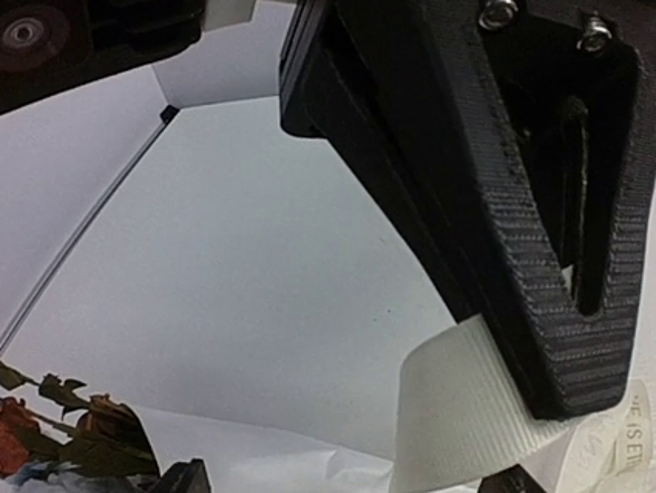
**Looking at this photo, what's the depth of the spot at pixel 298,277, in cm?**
44.9 cm

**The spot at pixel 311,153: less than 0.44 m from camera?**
No

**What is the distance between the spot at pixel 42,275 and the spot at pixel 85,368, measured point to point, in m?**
0.208 m

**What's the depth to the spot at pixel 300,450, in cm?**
22.9 cm

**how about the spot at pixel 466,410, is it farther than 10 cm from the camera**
No

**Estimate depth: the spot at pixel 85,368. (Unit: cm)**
43.4 cm

